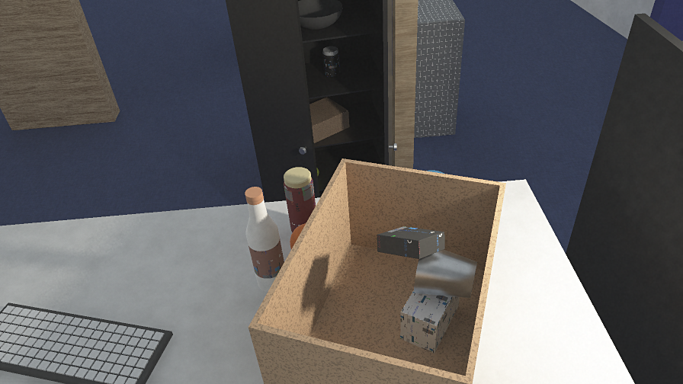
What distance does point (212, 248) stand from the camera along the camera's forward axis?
1.173 m

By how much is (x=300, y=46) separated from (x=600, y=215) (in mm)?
1002

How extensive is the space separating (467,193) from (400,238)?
19.0 cm

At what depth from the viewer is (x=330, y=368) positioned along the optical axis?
73.3 cm

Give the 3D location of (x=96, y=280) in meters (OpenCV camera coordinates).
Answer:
(-0.506, 0.183, 1.119)

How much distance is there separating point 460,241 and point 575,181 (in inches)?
70.82

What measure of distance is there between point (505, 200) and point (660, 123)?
349 mm

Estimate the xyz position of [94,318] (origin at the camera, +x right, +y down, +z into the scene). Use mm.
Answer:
(-468, 239, 1026)

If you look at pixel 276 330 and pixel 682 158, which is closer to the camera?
pixel 276 330

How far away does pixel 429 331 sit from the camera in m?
0.904

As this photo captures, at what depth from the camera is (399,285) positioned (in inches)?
41.60

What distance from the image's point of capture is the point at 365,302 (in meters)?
1.029

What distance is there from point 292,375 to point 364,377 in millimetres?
119

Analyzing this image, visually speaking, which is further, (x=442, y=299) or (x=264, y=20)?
(x=264, y=20)

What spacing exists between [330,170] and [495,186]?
1.507m

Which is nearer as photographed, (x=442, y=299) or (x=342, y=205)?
(x=442, y=299)

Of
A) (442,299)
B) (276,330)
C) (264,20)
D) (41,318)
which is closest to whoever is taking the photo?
(276,330)

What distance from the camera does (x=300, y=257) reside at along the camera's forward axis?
864mm

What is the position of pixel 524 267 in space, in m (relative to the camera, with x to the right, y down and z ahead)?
(0.362, 0.151, 1.076)

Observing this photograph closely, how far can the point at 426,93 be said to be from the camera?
2.793 meters

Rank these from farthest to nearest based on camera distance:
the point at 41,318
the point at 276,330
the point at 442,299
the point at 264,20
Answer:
1. the point at 264,20
2. the point at 41,318
3. the point at 442,299
4. the point at 276,330

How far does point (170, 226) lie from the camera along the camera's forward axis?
123.5cm

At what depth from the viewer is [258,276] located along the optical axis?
3.442ft
